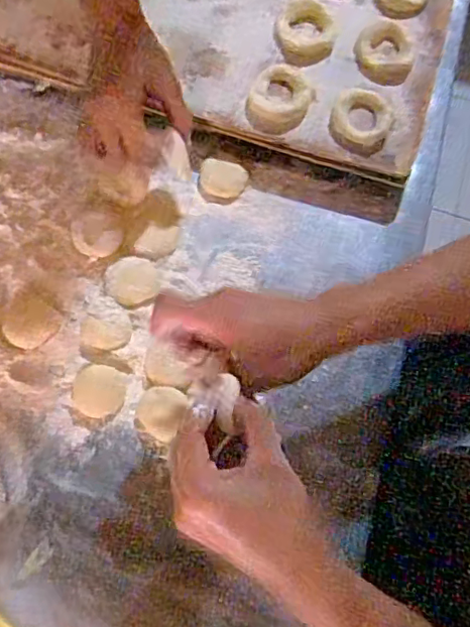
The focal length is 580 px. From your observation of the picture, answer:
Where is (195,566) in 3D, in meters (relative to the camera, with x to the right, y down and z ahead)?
(-0.033, 0.212, 0.488)

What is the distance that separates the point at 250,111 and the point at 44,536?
0.426 m

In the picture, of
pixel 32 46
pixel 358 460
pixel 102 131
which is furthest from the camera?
pixel 32 46

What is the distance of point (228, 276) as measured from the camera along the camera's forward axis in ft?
1.849

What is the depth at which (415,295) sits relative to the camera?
46.2 centimetres

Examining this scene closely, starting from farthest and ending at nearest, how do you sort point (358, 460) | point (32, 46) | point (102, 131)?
point (32, 46) > point (102, 131) > point (358, 460)

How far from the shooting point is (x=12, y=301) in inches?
21.05

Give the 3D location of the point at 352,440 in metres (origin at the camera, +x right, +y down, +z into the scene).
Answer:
(0.094, 0.101, 0.460)

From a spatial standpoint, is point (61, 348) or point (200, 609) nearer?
point (200, 609)

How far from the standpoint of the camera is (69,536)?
0.489 metres

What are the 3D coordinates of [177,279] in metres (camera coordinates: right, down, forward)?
(-0.054, -0.032, 0.553)

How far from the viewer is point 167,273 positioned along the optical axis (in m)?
0.554

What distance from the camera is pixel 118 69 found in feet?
1.628

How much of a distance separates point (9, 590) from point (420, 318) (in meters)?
0.393

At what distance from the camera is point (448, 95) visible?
58.8cm

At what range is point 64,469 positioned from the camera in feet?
1.655

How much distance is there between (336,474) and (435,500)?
0.076m

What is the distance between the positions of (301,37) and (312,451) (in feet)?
1.351

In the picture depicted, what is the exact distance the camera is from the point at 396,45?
0.599 meters

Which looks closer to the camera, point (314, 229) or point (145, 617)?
point (145, 617)

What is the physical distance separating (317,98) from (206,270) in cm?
20.1

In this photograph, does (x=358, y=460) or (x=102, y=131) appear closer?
(x=358, y=460)

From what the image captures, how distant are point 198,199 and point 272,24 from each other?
0.647 ft
